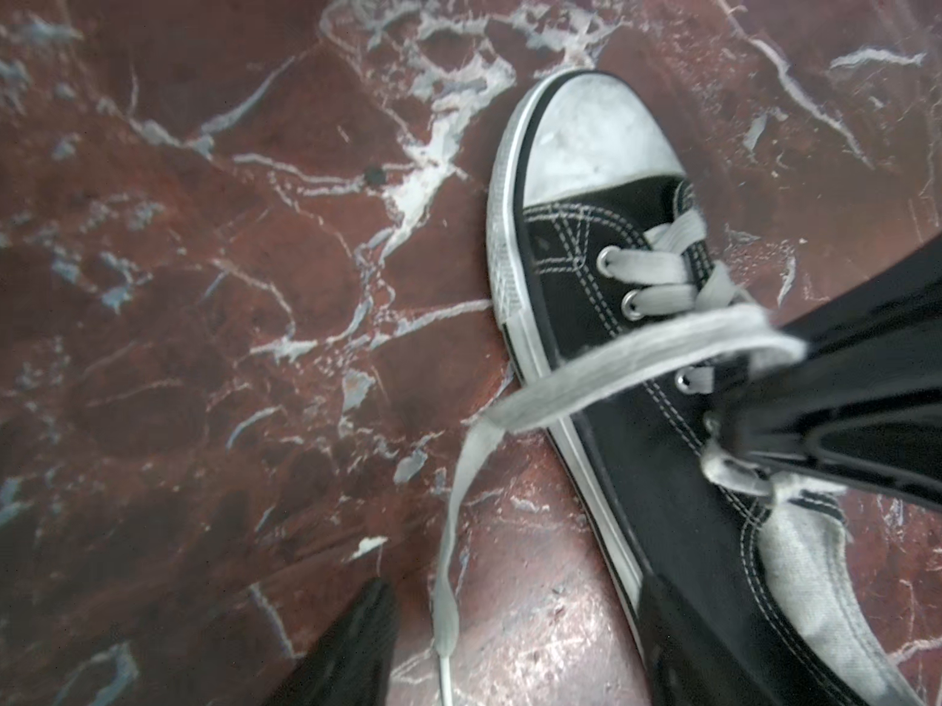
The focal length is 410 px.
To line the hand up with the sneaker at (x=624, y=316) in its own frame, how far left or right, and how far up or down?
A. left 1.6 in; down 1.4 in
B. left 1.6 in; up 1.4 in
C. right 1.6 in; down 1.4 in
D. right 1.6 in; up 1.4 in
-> D
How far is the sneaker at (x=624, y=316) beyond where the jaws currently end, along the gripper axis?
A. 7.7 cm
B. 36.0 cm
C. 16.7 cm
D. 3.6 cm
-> A
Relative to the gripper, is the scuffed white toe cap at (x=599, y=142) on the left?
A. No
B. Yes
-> A
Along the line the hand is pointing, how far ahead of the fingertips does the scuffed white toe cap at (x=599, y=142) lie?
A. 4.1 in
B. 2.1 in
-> A
